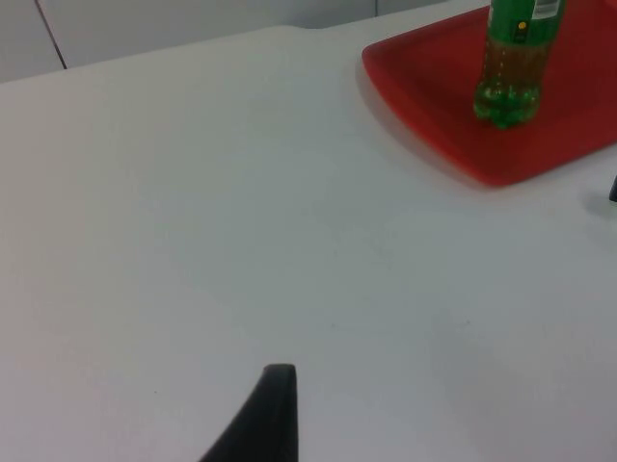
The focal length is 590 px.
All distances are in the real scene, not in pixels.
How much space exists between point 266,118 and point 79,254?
0.235 m

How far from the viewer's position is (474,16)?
704 millimetres

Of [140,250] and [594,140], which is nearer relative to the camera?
[140,250]

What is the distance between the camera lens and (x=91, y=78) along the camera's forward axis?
69.0 cm

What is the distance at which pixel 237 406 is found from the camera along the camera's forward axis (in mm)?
416

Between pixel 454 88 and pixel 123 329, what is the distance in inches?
16.28

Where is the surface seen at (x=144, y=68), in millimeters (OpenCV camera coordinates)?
(-197, -203, 698)

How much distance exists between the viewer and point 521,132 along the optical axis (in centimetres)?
57.9

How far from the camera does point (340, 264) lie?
49.3cm

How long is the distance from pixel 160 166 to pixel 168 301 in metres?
0.167

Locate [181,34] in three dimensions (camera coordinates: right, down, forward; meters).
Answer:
(-0.156, -0.249, 0.713)

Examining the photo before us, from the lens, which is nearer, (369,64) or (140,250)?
(140,250)

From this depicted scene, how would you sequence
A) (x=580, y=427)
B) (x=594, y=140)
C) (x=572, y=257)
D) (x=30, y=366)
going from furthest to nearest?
(x=594, y=140)
(x=572, y=257)
(x=30, y=366)
(x=580, y=427)

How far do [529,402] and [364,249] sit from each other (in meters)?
0.174

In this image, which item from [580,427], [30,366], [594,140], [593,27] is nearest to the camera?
[580,427]

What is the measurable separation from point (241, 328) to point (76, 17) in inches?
16.88

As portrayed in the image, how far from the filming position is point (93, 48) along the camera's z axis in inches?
27.29

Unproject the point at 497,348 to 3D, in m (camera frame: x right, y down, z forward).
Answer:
(0.136, 0.078, 0.434)

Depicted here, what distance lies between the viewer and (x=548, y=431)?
39.3 centimetres

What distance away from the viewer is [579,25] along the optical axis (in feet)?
2.291

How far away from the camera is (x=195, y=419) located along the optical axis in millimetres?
412

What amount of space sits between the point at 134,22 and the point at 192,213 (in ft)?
0.934

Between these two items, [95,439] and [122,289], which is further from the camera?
[122,289]
